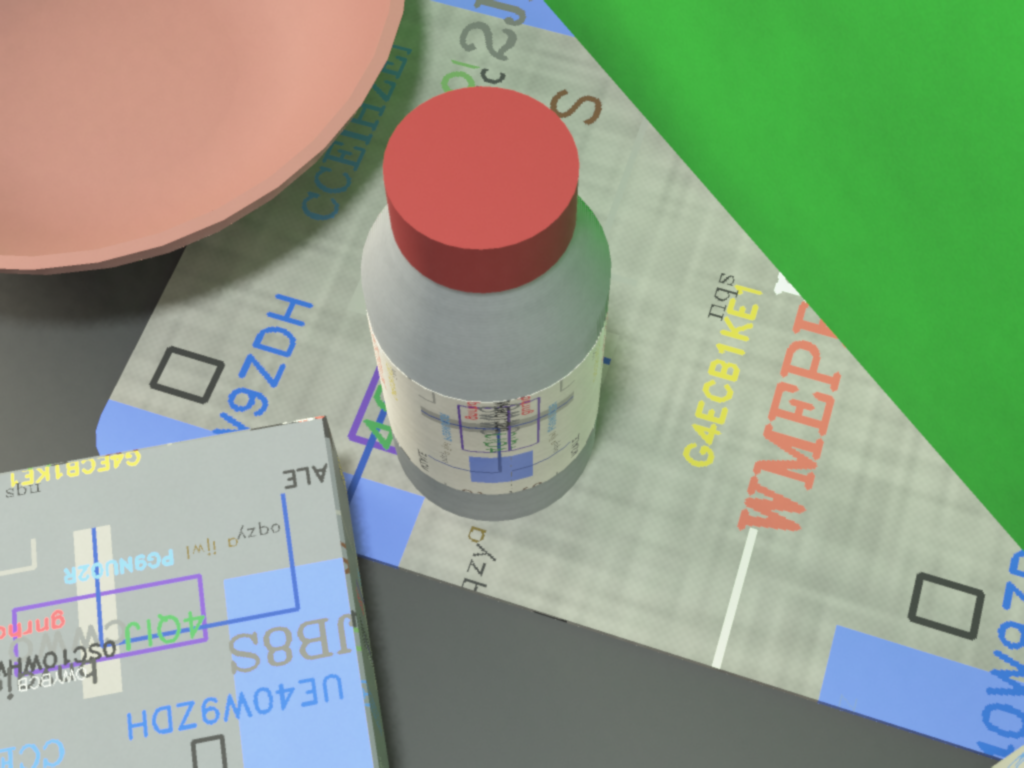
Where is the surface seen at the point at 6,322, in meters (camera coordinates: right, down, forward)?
(-0.112, -0.014, 0.319)

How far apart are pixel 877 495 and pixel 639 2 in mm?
117

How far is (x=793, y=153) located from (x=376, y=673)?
133mm

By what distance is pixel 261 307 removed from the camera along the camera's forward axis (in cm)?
31.8

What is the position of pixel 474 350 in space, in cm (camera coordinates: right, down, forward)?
(-0.6, -0.5, 23.2)

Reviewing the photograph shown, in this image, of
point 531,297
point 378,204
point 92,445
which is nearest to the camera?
point 531,297

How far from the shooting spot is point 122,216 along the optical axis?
32.3cm

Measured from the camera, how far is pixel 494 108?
0.22 m

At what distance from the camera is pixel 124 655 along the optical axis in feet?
0.82

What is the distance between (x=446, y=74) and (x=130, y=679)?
6.58 inches

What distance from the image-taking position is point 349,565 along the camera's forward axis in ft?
0.85

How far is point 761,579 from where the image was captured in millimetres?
289

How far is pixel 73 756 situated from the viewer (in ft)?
0.79

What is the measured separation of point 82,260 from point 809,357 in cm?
15.2

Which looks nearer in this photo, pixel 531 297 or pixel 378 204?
pixel 531 297

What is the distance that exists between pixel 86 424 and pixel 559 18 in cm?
15.0

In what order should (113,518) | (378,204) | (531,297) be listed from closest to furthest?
(531,297) < (113,518) < (378,204)

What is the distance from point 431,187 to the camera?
0.22 m

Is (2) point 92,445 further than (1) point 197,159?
No

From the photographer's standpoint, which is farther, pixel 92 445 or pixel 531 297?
pixel 92 445

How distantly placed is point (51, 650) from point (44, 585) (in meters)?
0.01

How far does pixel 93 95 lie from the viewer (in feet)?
1.11

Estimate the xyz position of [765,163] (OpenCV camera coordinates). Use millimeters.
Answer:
(53, -46, 300)
